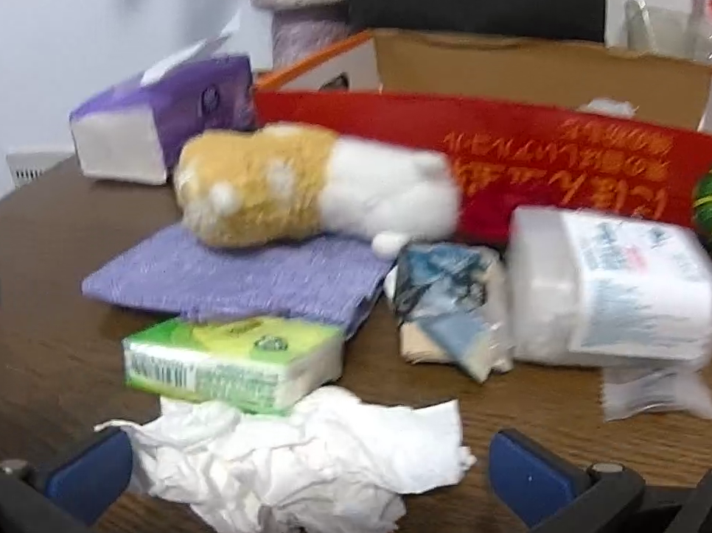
Q: Tell me which of the plastic-wrapped white roll seen at (616, 288) and the orange-and-white plush toy seen at (310, 193) is more distant from the lens. Reply in plain English.
A: I think the orange-and-white plush toy.
Q: Need to know the nearer one: the green tissue pack seen at (233, 362) or the crumpled tissue seen at (303, 480). Reply in plain English.
A: The crumpled tissue is the nearer one.
Q: Which is farther out, the purple cloth seen at (236, 277) or the small crinkled packet seen at (447, 299)? Reply in plain English.
A: The purple cloth is further.
Q: How far apart, point to point, are the red cardboard box seen at (531, 149) and the small crinkled packet seen at (447, 299) in cm? Reply in plain English.
A: The distance is about 11.6 centimeters.
